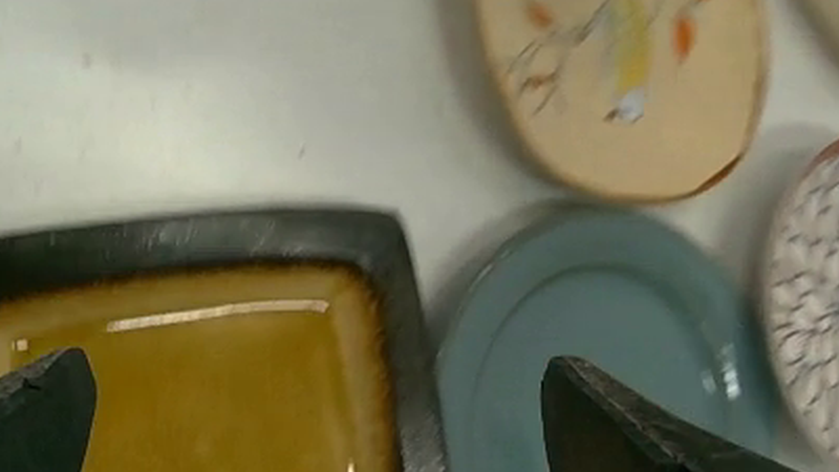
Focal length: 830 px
The gripper's remaining advance to be level with the blue-grey plate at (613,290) is 7 in.
To be in line with the blue-grey plate, the fingertips should slide 6 in to the right.
